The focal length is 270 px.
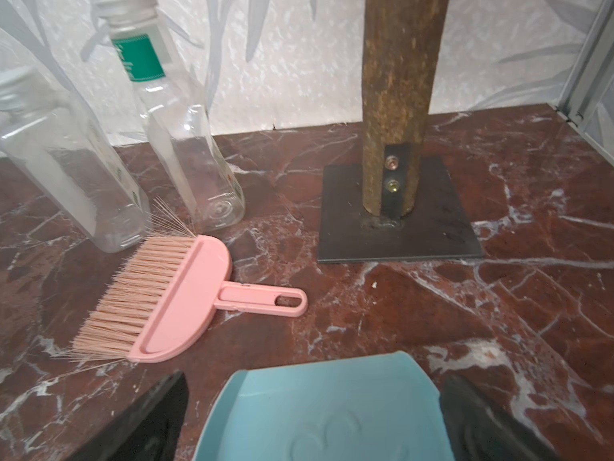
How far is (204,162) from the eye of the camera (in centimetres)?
25.9

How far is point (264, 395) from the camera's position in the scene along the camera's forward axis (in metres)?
0.18

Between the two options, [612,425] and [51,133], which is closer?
[612,425]

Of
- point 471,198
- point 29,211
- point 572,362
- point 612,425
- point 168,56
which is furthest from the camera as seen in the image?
point 29,211

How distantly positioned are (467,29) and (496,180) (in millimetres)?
221

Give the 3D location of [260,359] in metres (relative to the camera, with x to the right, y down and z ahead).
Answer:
(-0.036, 0.091, 0.206)

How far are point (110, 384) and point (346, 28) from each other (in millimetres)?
466

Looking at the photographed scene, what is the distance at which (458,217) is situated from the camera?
262 mm

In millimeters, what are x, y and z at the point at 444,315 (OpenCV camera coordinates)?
(105, 60, 204)

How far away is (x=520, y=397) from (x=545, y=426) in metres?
0.02

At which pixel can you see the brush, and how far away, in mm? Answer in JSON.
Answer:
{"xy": [169, 296], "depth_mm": 249}

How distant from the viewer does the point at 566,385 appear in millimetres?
163

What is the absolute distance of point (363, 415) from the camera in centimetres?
16.8

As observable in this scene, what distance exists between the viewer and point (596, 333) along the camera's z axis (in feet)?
0.59

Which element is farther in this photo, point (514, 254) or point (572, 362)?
point (514, 254)

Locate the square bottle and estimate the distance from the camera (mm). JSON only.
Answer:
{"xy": [67, 166], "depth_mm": 248}

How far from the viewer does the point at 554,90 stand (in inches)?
15.60

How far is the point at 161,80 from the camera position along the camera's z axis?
21.7 cm

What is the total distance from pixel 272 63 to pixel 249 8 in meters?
0.07

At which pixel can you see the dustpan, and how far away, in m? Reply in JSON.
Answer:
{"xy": [322, 417], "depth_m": 0.171}
